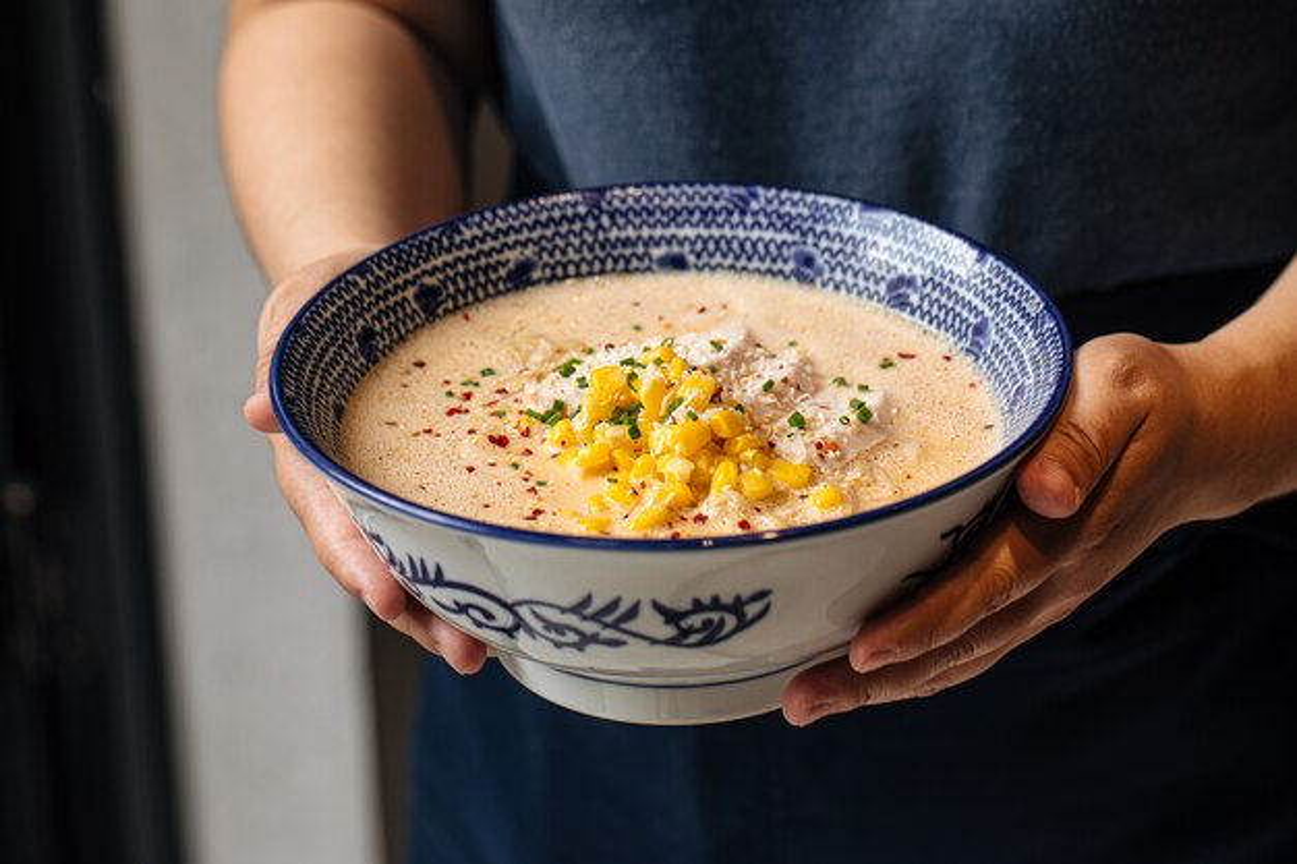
What's the physical length of the creamy soup? Answer: Best guess, 17.8 centimeters.
